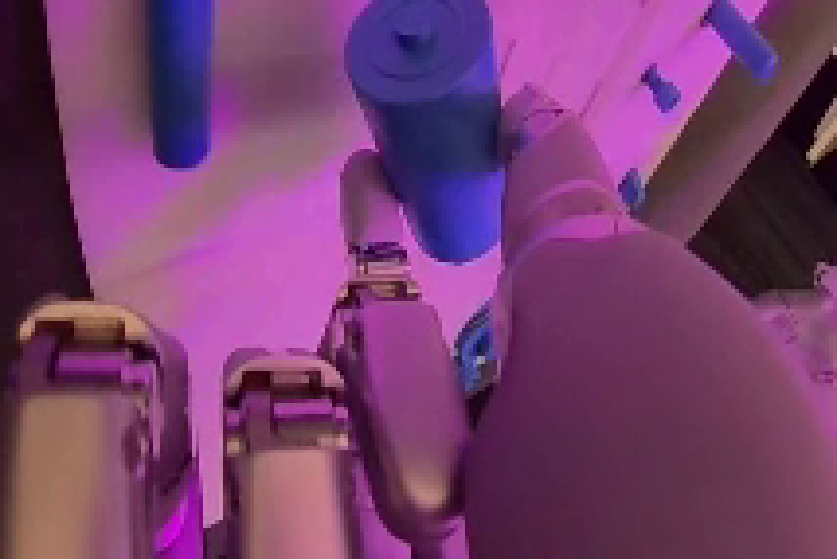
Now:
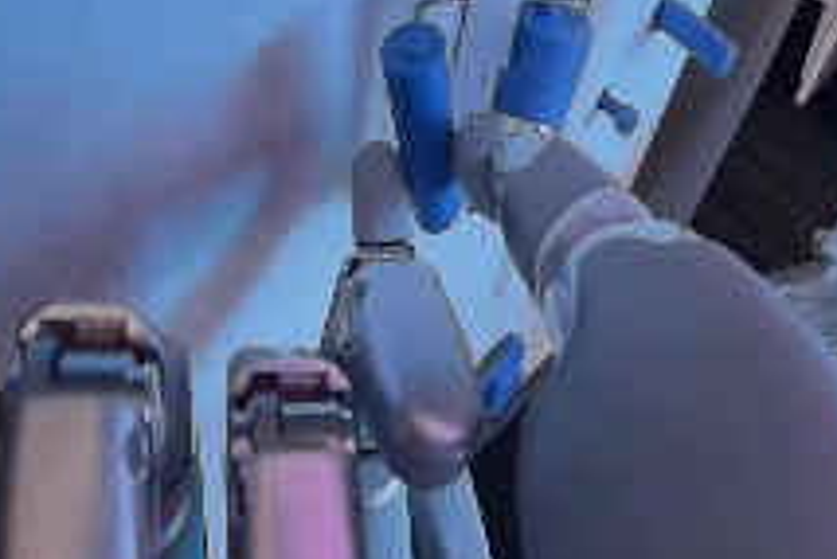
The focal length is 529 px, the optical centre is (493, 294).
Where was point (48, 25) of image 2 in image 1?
out of view
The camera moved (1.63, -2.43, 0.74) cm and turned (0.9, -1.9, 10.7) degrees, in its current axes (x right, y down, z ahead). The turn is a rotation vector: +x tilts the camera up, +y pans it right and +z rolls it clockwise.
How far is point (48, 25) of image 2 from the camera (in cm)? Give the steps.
In image 1: out of view, so can't triangulate
Depth ~ 6.8 cm
